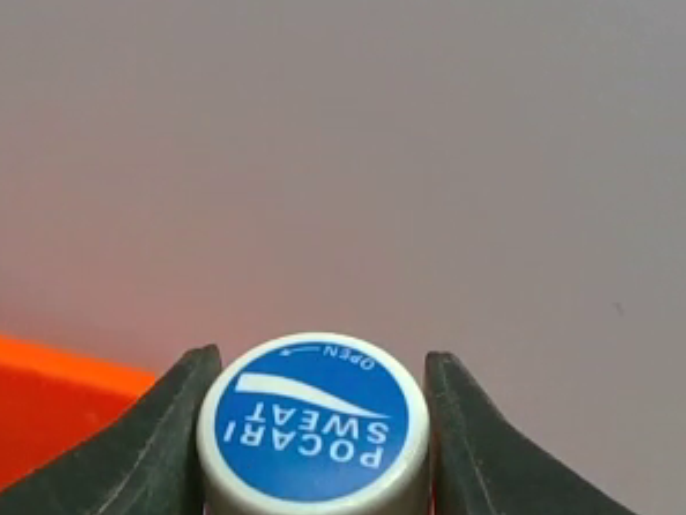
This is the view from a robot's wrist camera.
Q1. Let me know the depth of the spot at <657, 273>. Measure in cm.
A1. 41.5

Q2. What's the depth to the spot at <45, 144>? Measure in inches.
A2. 14.6

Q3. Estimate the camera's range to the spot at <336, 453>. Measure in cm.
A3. 11.2

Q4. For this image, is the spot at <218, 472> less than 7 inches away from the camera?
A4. Yep.

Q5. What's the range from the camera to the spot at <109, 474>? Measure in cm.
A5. 9.4

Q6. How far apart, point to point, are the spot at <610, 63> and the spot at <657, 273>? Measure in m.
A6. 0.102

